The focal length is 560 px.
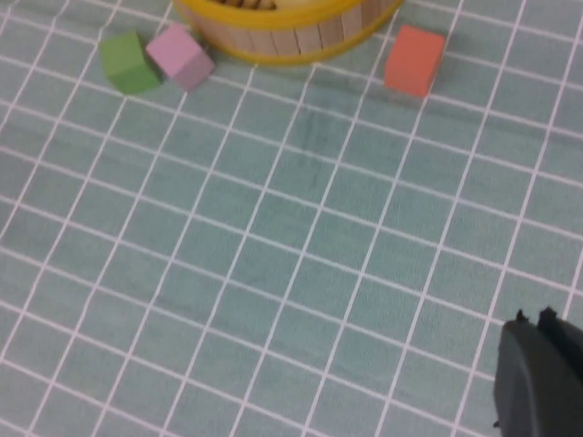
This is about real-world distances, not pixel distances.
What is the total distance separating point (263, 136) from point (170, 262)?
0.126 m

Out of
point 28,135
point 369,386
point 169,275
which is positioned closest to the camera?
point 369,386

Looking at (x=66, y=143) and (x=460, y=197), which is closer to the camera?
(x=460, y=197)

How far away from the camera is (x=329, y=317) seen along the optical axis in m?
0.412

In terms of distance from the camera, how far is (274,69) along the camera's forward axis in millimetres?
473

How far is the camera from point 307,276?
423 mm

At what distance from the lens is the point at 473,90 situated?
43.9cm

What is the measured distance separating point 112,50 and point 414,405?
0.358 meters

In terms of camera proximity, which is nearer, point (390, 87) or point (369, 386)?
point (369, 386)

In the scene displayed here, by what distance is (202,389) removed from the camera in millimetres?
415

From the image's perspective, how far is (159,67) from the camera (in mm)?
484

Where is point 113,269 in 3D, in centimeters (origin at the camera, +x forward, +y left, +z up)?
(45.2, 14.2, -4.1)

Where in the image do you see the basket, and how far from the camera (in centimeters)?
[289,33], 42.6 centimeters

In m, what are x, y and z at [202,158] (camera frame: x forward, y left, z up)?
(0.463, 0.073, 0.049)

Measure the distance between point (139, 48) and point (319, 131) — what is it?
0.156 m

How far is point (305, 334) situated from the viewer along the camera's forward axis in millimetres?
412

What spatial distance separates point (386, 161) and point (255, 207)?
0.359 ft

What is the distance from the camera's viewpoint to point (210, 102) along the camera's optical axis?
0.475m
